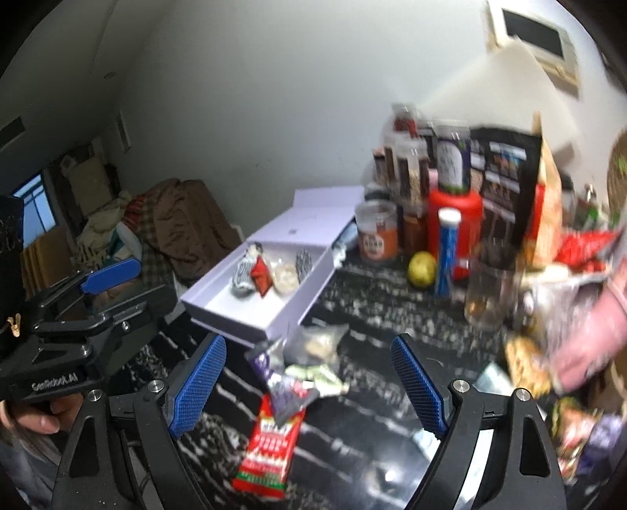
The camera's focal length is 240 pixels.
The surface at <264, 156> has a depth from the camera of 30.7 inches.
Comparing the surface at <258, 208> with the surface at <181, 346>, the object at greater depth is the surface at <258, 208>.
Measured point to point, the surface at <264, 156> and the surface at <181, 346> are 26.5 inches apart.
